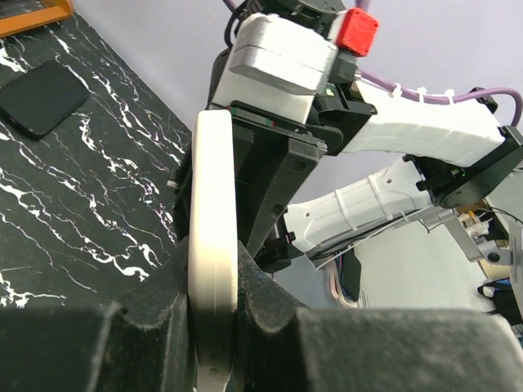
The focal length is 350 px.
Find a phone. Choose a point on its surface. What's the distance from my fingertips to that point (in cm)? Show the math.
Where the fingertips would meet: at (212, 241), depth ~ 14.9 cm
Phone: at (37, 100), depth ~ 48.2 cm
Forward = object depth - fingertip depth = 48.2 - 14.9 = 33.3 cm
Right of the fingertips ~ -24.6 cm
Down from the fingertips ~ -15.4 cm
Straight-line distance = sqrt(forward**2 + right**2 + down**2) = sqrt(33.3**2 + (-24.6)**2 + (-15.4)**2) = 44.2 cm
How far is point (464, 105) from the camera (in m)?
0.37
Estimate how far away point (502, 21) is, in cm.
56.8
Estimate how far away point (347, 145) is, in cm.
33.4
